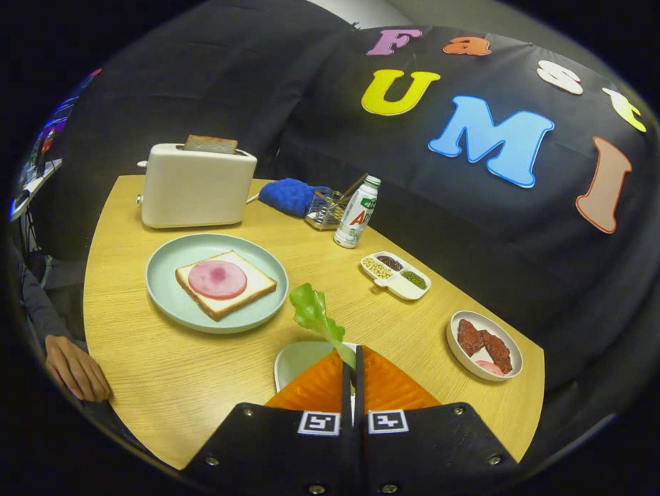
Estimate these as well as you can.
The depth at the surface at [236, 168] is 41 cm.
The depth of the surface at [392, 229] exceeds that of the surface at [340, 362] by 65 cm.
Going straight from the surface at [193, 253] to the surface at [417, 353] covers 40 cm.
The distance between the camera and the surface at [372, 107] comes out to 77 cm.
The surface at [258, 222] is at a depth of 57 cm.
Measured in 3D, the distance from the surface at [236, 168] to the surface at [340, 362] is 43 cm.
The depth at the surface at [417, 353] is 32 cm.
